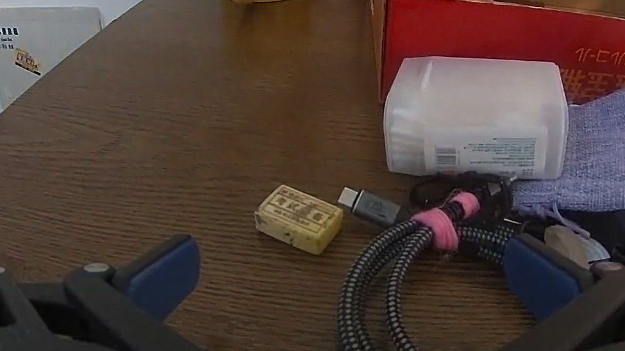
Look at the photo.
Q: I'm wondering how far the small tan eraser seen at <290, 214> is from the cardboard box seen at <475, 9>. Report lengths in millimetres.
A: I get 147 mm.
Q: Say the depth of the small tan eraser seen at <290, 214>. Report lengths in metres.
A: The small tan eraser seen at <290, 214> sits about 0.194 m away.
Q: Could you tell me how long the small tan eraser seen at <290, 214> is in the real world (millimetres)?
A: Around 34 mm long.
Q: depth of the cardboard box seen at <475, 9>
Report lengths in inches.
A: Roughly 9.8 in from the viewpoint.
